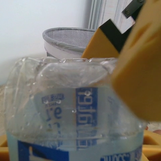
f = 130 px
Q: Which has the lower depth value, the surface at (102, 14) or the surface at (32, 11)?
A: surface at (32, 11)
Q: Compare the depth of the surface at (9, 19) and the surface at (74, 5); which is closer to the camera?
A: surface at (9, 19)
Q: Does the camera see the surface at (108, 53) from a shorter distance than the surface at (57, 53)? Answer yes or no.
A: yes
